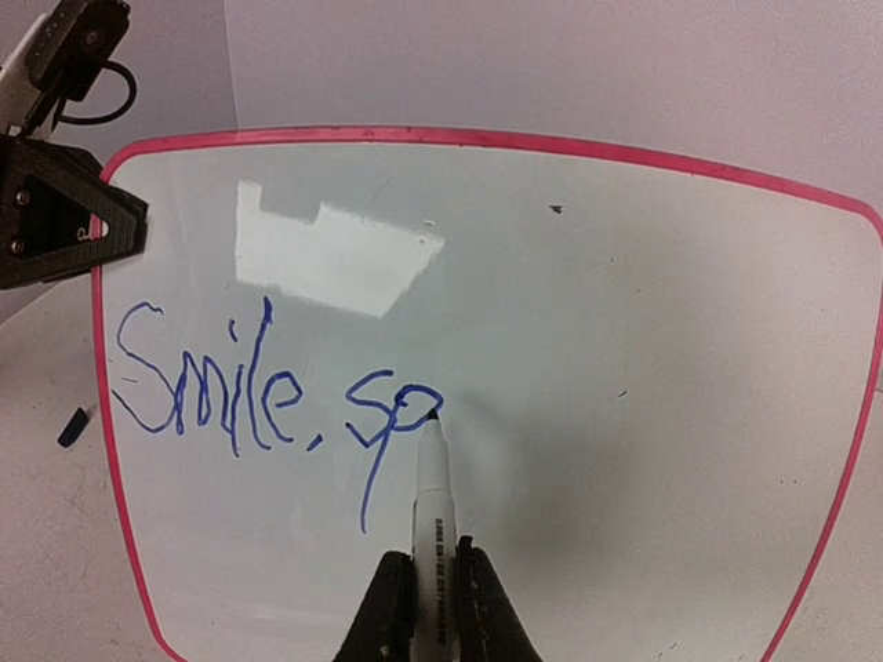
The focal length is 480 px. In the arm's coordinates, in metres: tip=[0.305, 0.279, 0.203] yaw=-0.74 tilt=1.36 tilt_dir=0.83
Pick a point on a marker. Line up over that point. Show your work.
Marker: at (433, 504)
Going straight down, the gripper lands at: (441, 570)
Error right in the image ≈ -0.001 m
Error up in the image ≈ 0.018 m
Image right, in the arm's axes = (cos(yaw), sin(yaw)) = (cos(-0.74), sin(-0.74)) = (0.738, -0.674)
Image up, in the arm's axes = (-sin(yaw), cos(yaw)) = (0.674, 0.738)
Move = error right × image right + error up × image up = -0.001 × (0.738, -0.674) + 0.018 × (0.674, 0.738) = (0.011, 0.014) m
New position = tip + move = (0.305, 0.279) + (0.011, 0.014) = (0.316, 0.293) m
Length of the move = √(0.011² + 0.014²) = 0.018 m
Lined up before the move (within 0.02 m)? 0.018 < 0.02, so yes
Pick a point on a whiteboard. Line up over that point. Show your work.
Whiteboard: at (636, 330)
Going straight down, the gripper lands at: (441, 570)
Error right in the image ≈ 0.069 m
Error up in the image ≈ 0.080 m
Image right, in the arm's axes = (cos(yaw), sin(yaw)) = (cos(-0.74), sin(-0.74)) = (0.738, -0.674)
Image up, in the arm's axes = (-sin(yaw), cos(yaw)) = (0.674, 0.738)
Move = error right × image right + error up × image up = 0.069 × (0.738, -0.674) + 0.080 × (0.674, 0.738) = (0.105, 0.013) m
New position = tip + move = (0.305, 0.279) + (0.105, 0.013) = (0.410, 0.292) m
Length of the move = √(0.105² + 0.013²) = 0.106 m
Lined up before the move (within 0.02 m)? 0.106 ≥ 0.02, so no
